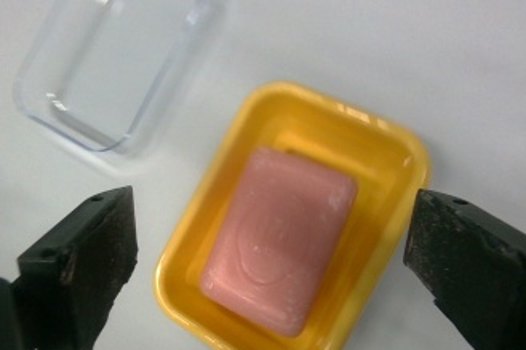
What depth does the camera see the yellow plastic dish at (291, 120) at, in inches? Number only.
7.3
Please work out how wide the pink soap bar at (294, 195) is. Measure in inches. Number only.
1.9
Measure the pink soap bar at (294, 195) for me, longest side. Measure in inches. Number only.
3.0
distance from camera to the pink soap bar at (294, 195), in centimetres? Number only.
15.4
